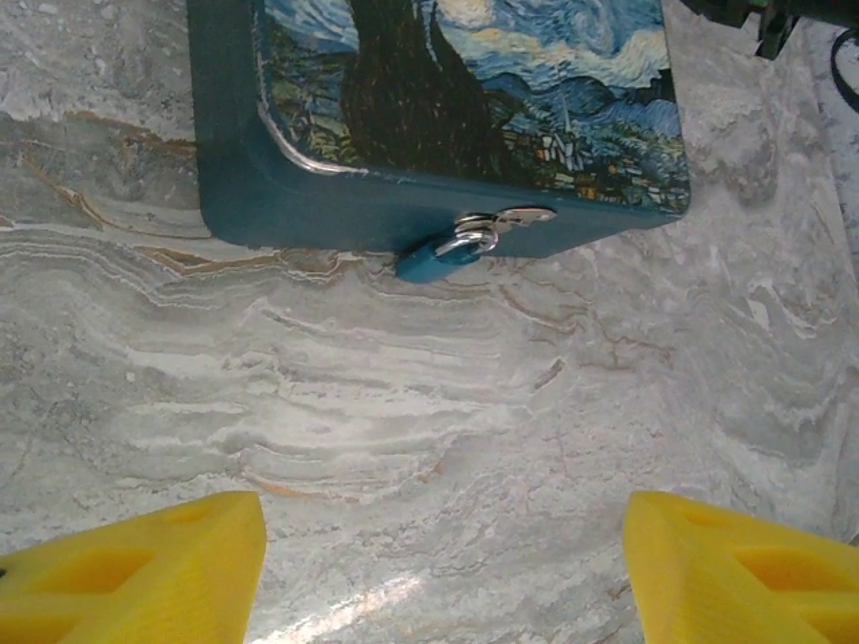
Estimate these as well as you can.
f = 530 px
> Does the TCP fall short of the small blue padlock at (450, 250) after 0.26 m along its heading? Yes or no?
no
> Operator here: in the gripper camera, should I jog up or down to aim at the small blue padlock at (450, 250)? Tell me briefly.
Should be up.
